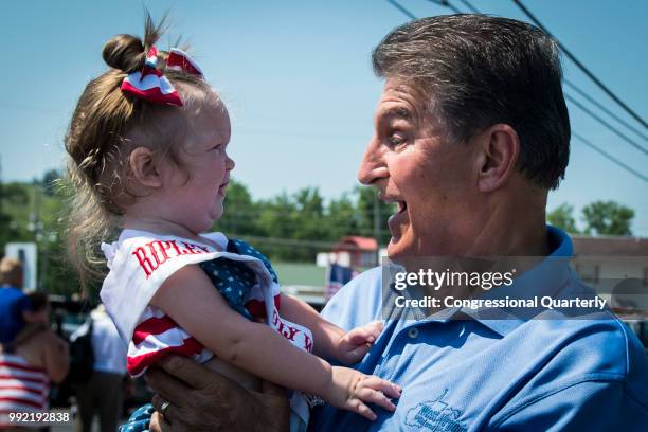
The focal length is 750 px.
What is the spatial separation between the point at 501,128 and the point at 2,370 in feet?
16.1

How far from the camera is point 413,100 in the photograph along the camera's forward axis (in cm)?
228

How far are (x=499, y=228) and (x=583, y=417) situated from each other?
666mm

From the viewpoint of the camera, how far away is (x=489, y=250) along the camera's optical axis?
7.39 feet

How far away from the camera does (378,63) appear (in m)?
2.41

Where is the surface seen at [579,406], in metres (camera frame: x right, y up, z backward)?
(0.59, -0.44, -1.74)

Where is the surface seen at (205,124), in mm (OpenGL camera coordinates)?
(-346, 268, -2205)

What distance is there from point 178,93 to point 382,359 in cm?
96

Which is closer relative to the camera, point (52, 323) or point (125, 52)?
point (125, 52)

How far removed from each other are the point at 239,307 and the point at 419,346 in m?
0.51

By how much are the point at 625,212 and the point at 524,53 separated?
316 cm

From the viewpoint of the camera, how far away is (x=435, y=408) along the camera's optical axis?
188cm

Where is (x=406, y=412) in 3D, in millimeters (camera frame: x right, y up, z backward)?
(209, -501, -1920)

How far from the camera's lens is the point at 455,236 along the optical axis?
88.8 inches

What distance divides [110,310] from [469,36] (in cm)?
130

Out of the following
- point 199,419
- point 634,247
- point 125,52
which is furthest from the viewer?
point 634,247

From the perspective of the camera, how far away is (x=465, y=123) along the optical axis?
87.5 inches

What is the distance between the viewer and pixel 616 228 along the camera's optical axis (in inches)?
182

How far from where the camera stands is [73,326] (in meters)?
18.8

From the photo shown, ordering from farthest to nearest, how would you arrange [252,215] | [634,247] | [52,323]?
[252,215], [52,323], [634,247]

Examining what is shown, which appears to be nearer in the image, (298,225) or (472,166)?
(472,166)

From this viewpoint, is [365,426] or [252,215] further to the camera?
[252,215]

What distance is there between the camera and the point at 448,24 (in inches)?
90.3
